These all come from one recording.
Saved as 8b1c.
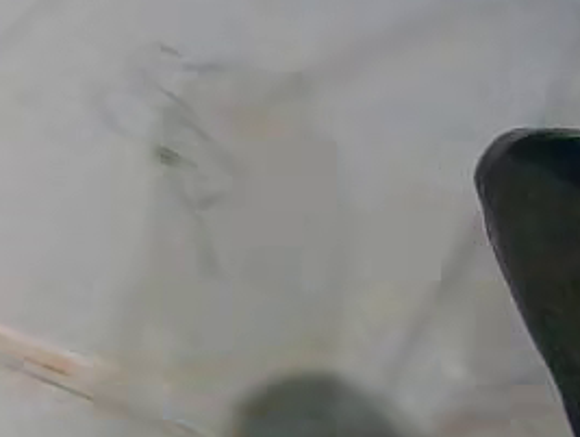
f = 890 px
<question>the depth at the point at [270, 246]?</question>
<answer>approximately 14.6 cm</answer>
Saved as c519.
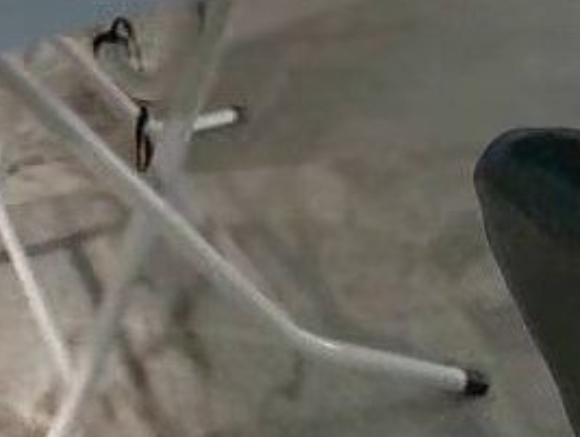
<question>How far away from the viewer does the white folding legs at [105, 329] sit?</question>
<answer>approximately 80.7 cm</answer>
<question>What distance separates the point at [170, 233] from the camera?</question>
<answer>approximately 74.4 cm</answer>
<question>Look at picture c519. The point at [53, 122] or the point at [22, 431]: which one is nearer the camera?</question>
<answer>the point at [53, 122]</answer>
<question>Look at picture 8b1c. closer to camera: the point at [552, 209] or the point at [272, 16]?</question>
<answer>the point at [552, 209]</answer>
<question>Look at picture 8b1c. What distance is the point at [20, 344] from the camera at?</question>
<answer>approximately 14.2 cm</answer>
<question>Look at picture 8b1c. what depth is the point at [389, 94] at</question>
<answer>approximately 16.0 cm</answer>
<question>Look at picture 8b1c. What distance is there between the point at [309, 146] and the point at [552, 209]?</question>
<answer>approximately 6.8 cm</answer>
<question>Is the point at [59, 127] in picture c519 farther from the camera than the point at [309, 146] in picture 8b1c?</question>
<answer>yes</answer>
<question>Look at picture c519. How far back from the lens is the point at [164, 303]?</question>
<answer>approximately 111.7 cm</answer>
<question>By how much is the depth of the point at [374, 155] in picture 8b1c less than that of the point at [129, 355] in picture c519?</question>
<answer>91.1 cm</answer>
